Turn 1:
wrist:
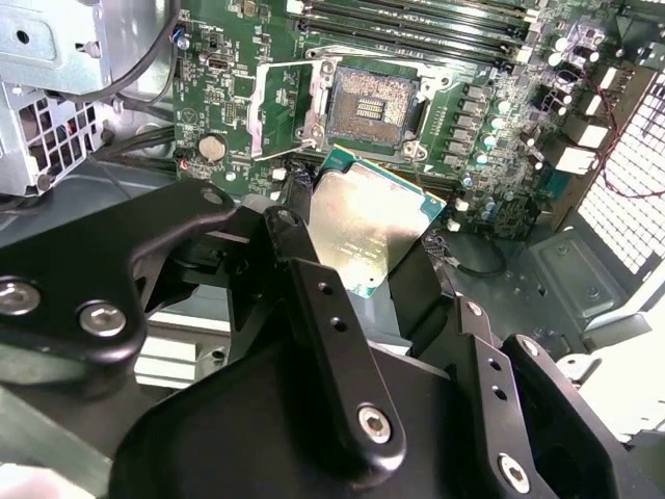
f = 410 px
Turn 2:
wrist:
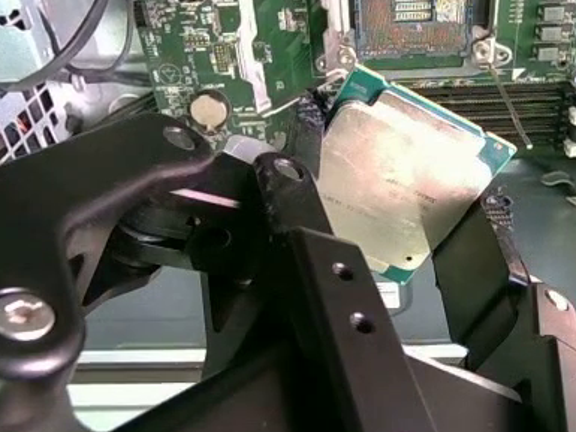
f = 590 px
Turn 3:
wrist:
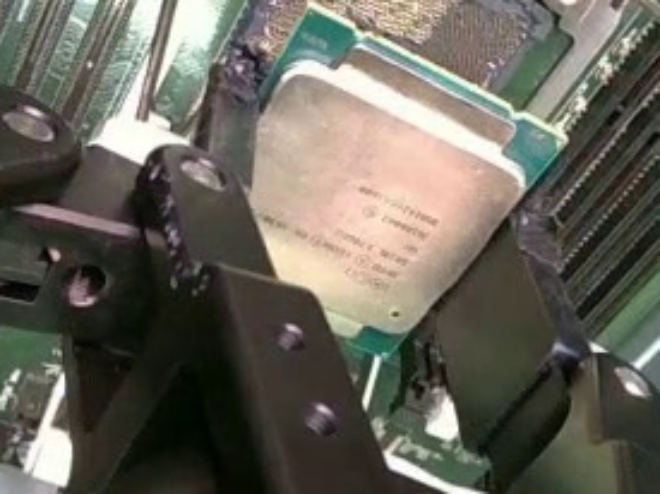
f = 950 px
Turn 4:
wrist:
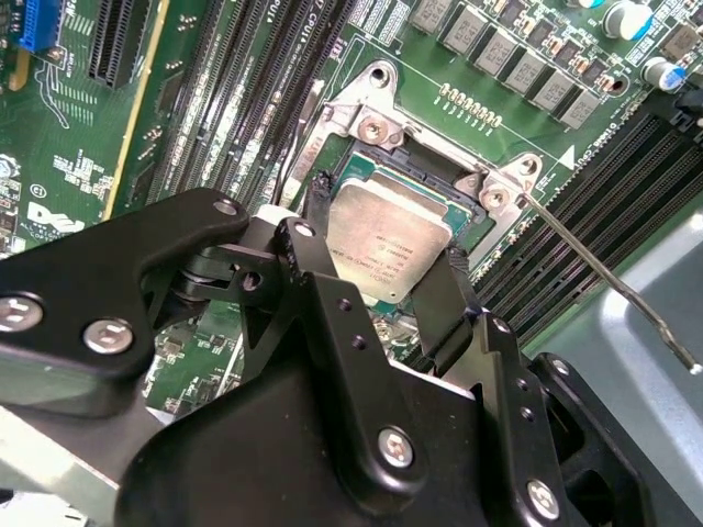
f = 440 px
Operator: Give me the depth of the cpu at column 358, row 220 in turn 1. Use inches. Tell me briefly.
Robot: Maybe 5.8 in.
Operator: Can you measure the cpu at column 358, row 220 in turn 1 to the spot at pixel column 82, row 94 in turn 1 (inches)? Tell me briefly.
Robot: roughly 7.0 in
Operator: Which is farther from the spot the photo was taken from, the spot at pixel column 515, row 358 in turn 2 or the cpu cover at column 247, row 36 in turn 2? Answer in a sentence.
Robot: The cpu cover at column 247, row 36 in turn 2 is further away.
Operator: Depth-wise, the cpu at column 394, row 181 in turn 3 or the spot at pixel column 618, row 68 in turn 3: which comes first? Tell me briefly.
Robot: Should be the cpu at column 394, row 181 in turn 3.
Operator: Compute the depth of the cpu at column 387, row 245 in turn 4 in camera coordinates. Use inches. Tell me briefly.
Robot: About 5.8 in.
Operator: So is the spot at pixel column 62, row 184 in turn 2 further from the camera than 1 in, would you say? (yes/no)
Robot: yes
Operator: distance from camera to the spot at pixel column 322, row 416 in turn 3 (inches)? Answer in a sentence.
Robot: It's about 3.2 in away.
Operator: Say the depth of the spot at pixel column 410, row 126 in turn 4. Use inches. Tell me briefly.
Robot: Looks like 5.0 in.
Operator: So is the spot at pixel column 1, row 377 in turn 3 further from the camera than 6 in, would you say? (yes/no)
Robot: yes
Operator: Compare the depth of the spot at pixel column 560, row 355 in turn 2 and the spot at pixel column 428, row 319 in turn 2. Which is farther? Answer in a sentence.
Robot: My answer is the spot at pixel column 428, row 319 in turn 2.
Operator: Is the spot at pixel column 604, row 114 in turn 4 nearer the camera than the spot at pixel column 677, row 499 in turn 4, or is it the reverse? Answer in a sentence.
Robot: It's the spot at pixel column 677, row 499 in turn 4.
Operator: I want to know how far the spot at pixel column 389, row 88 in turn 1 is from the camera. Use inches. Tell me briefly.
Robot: Approximately 11.4 in.
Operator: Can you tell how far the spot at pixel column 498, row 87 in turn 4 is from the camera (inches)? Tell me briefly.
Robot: Around 5.0 in.
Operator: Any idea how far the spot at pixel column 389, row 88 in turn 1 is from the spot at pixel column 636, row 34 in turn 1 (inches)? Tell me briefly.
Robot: 6.2 in or so.
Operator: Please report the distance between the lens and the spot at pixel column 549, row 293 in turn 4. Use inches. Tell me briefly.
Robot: Estimated at 6.7 in.
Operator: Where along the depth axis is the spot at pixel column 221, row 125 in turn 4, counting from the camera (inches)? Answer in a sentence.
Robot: Its depth is about 5.2 in.
